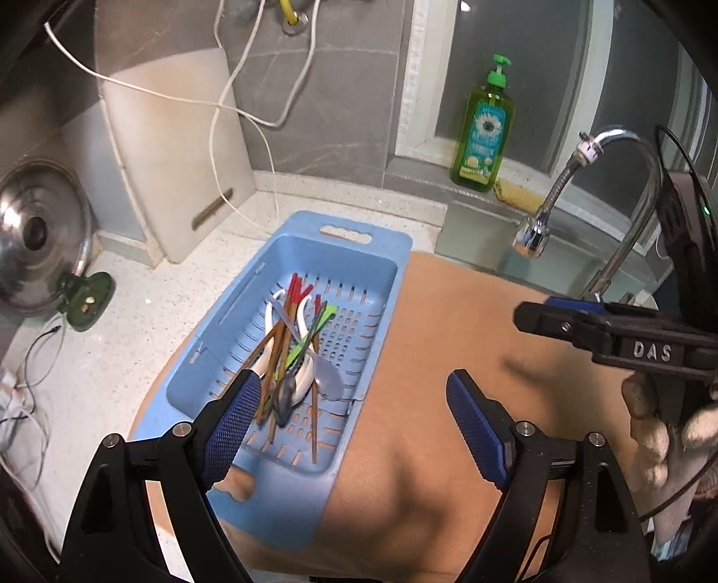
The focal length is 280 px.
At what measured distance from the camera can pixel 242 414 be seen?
0.09 meters

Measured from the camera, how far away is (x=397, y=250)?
0.35 metres

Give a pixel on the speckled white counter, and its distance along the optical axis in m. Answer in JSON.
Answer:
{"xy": [135, 341], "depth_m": 0.324}

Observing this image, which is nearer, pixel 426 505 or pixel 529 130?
pixel 426 505

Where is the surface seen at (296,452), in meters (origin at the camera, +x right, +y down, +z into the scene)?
(-0.059, 0.156, 0.244)

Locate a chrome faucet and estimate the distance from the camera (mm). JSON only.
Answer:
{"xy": [539, 224], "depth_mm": 311}

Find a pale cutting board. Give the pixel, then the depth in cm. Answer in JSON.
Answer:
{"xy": [180, 148], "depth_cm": 34.3}

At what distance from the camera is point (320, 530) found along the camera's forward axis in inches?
7.29

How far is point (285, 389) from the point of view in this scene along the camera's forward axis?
27.7 cm

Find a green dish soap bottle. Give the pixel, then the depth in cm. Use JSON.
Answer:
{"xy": [483, 130], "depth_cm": 40.6}

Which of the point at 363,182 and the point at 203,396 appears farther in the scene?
the point at 363,182

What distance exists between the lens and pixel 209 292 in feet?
1.29

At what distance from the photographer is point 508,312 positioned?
36.0 centimetres

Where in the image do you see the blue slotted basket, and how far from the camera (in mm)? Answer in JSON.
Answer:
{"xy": [386, 265], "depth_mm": 357}

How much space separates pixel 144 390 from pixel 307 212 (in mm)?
358

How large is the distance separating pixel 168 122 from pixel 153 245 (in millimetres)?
229

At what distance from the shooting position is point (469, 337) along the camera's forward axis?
1.082ft

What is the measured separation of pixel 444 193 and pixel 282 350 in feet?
1.43

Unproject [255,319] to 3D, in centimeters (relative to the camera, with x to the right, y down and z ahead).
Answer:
(-12.8, 2.7, 33.9)

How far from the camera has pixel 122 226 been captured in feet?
1.32

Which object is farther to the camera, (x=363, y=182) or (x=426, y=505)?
(x=363, y=182)

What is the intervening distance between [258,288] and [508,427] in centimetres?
32.2

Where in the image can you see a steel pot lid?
(41, 233)
